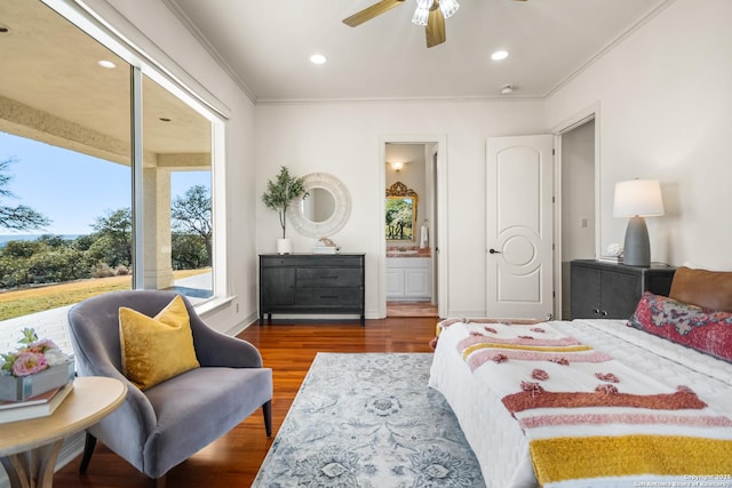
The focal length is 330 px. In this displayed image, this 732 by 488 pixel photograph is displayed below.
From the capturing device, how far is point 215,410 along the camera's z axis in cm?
146

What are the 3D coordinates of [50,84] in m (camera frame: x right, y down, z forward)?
(-1.65, -0.84, 1.73)

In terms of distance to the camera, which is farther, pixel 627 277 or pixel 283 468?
pixel 627 277

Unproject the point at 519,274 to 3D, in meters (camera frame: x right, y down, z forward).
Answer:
(1.95, 0.39, 4.18)

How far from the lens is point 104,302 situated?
5.23ft

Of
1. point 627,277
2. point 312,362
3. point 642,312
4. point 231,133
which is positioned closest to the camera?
point 642,312

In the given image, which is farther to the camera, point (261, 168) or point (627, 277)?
point (261, 168)

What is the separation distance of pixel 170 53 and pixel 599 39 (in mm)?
3652

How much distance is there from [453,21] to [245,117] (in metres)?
2.54

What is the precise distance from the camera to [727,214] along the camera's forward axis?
2080mm

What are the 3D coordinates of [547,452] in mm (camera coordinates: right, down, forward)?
(512, 588, 934)

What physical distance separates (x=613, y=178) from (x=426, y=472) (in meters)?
3.07

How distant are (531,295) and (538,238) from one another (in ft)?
2.38

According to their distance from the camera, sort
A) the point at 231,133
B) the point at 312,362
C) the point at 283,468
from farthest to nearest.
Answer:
the point at 231,133 > the point at 312,362 > the point at 283,468

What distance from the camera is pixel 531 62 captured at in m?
3.42

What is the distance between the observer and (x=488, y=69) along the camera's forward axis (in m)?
3.54

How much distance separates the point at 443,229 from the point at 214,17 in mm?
3222

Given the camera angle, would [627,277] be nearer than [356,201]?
Yes

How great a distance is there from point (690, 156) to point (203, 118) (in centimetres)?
406

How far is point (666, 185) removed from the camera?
2.53 metres

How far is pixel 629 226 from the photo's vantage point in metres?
2.49

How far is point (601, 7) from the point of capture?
2.56 meters

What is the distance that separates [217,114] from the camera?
3.30 meters
